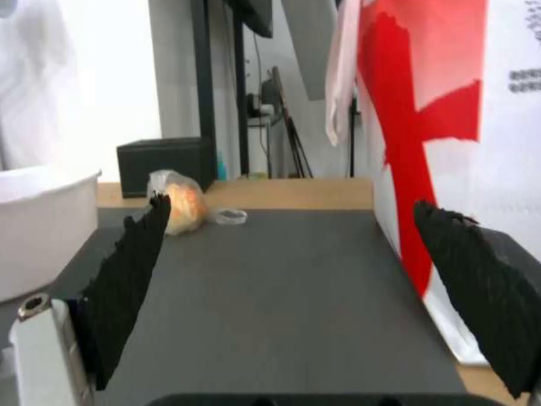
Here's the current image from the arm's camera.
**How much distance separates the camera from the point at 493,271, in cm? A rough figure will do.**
8 cm

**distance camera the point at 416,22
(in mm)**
222 mm

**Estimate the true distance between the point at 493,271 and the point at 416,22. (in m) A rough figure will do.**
0.19 m

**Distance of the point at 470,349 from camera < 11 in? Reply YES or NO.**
YES

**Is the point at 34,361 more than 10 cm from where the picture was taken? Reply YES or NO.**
NO

